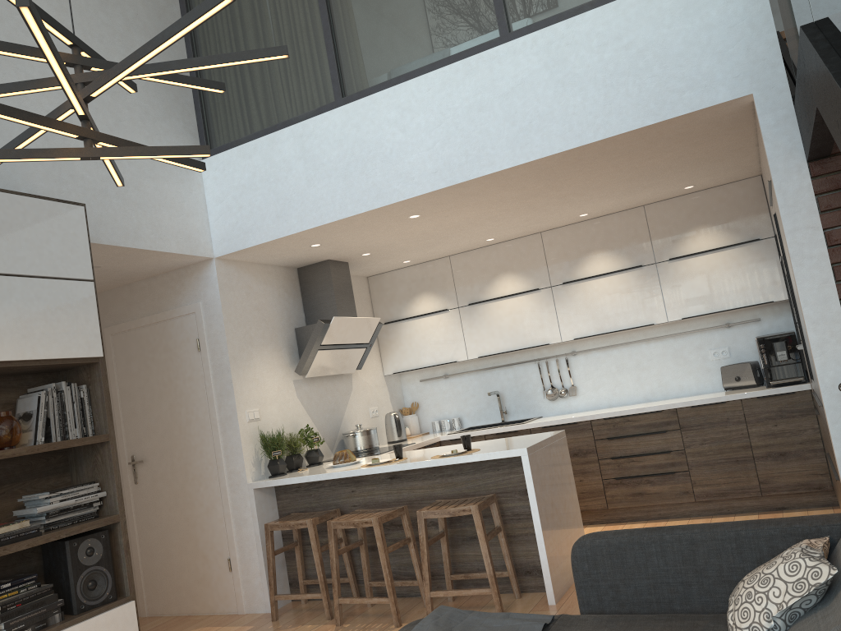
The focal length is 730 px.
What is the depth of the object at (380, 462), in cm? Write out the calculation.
Edges: (365, 464), (395, 459)
Physical size ≈ 19.7 cm
Size in pixels = sqrt((395 - 365)^2 + (464 - 459)^2) = 30 px
Distance from the camera = focal length * physical size / size in pixels = 730 * 19.7 / 30 = 479.4 cm
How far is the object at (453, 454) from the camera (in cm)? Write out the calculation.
Edges: (431, 457), (480, 449)
Physical size ≈ 29.7 cm
Size in pixels = sqrt((480 - 431)^2 + (457 - 449)^2) = 50 px
Distance from the camera = focal length * physical size / size in pixels = 730 * 29.7 / 50 = 433.6 cm
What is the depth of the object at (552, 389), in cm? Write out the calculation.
Edges: (556, 357), (564, 397)
Physical size ≈ 35.4 cm
Size in pixels = sqrt((564 - 556)^2 + (397 - 357)^2) = 41 px
Distance from the camera = focal length * physical size / size in pixels = 730 * 35.4 / 41 = 630.3 cm
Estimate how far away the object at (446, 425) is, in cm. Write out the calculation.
Edges: (431, 428), (461, 424)
Physical size ≈ 27.9 cm
Size in pixels = sqrt((461 - 431)^2 + (428 - 424)^2) = 30 px
Distance from the camera = focal length * physical size / size in pixels = 730 * 27.9 / 30 = 678.9 cm
